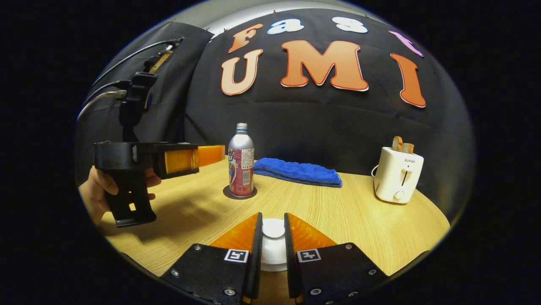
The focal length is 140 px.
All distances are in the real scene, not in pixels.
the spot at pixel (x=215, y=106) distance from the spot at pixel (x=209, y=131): 6.9 in.
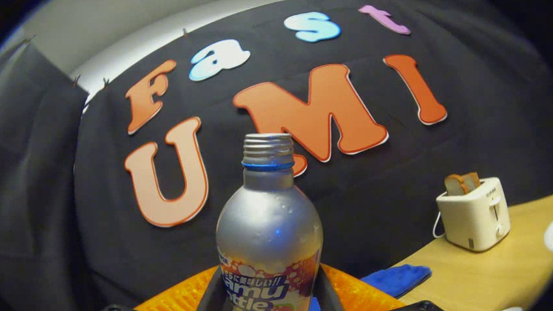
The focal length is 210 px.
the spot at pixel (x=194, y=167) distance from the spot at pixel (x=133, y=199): 9.7 in.
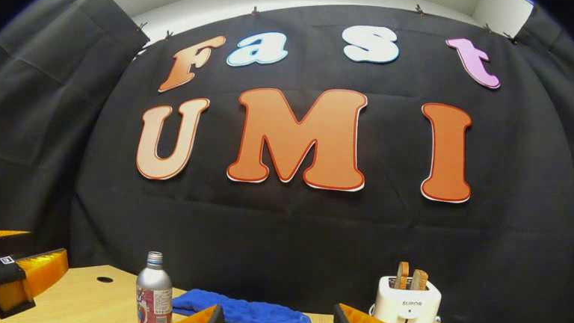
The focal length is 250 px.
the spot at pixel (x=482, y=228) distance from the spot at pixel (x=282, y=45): 33.9 in.
